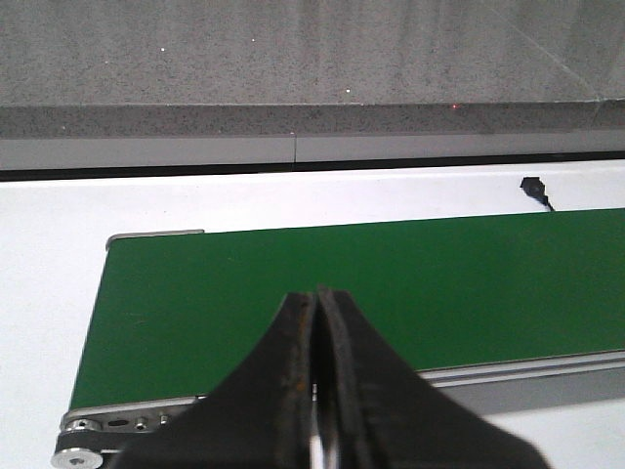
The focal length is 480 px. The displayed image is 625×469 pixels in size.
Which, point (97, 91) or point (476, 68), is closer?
point (97, 91)

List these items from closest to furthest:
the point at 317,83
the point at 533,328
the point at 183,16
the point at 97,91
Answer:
the point at 533,328
the point at 97,91
the point at 317,83
the point at 183,16

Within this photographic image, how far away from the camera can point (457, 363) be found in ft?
1.078

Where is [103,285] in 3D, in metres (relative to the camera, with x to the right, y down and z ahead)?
(-0.159, 0.055, 0.365)

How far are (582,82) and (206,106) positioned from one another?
0.479 meters

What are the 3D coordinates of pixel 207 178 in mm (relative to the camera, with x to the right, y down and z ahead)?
(-130, -42, 588)

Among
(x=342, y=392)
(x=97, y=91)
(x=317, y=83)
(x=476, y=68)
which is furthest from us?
(x=476, y=68)

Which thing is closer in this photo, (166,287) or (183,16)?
(166,287)

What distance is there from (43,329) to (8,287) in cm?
6.6

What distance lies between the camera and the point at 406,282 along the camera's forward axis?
38.1 cm

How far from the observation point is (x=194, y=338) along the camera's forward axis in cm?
33.3

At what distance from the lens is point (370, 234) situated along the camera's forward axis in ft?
1.386

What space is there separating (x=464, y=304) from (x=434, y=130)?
0.926 ft

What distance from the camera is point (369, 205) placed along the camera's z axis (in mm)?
564

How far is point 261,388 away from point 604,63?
30.50 inches

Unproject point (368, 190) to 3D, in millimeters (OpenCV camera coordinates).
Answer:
(68, -28, 587)

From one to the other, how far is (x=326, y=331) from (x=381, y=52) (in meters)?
0.630

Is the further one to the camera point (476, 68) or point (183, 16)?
point (183, 16)

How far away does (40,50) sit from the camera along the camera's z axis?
611 millimetres

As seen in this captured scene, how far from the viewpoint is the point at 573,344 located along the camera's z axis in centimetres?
34.4

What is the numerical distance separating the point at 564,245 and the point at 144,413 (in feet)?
1.182

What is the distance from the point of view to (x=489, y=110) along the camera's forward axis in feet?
1.900

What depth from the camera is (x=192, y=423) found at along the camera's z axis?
62 millimetres
